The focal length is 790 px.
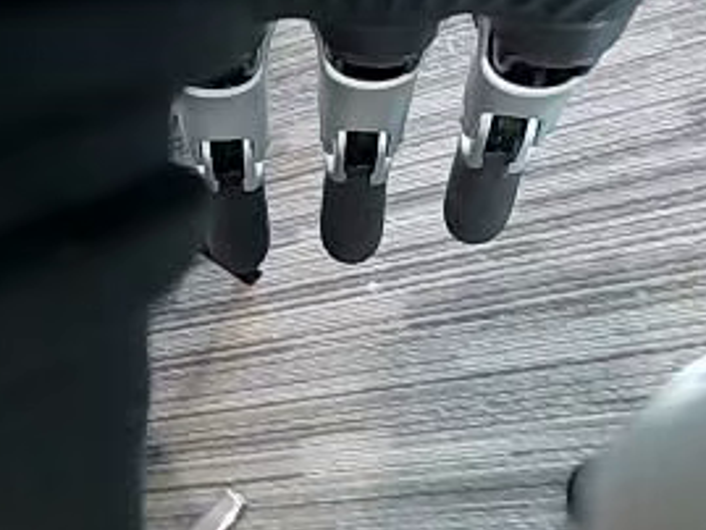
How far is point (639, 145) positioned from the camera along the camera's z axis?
0.57 meters

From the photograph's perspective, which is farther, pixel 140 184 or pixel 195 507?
pixel 195 507

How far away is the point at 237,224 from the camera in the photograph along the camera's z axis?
181mm

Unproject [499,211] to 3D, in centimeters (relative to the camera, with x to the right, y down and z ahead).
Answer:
(3.5, -1.3, 19.1)

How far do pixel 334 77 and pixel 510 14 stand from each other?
0.171 ft

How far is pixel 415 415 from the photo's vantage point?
1.963ft

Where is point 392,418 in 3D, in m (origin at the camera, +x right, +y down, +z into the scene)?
(0.030, 0.119, 0.604)

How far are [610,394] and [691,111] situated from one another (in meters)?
0.20

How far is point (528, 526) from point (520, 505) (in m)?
0.01

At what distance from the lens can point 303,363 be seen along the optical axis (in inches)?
25.25

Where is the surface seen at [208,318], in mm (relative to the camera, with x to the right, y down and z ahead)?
(-126, 48, 682)

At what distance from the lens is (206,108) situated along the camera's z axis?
13.5cm

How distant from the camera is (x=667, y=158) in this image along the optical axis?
0.57 meters

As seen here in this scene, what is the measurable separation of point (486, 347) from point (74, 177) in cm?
55.2

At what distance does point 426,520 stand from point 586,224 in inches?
9.66

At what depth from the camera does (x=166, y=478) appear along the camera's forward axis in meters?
0.67

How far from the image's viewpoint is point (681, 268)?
1.800 ft

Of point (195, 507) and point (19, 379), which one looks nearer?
point (19, 379)

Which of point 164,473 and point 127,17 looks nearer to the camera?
point 127,17

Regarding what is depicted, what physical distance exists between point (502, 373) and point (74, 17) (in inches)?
21.81

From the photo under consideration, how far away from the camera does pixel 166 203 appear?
2.37 inches
